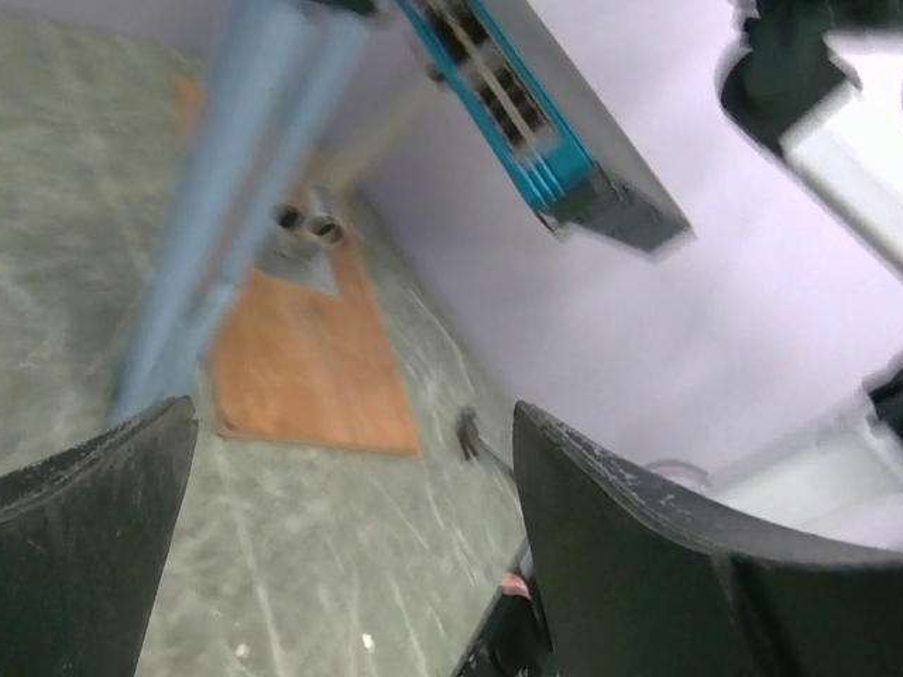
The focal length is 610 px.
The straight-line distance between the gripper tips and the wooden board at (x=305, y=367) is 40.6 cm.
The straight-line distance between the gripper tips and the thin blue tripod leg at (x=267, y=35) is 16.3 cm.
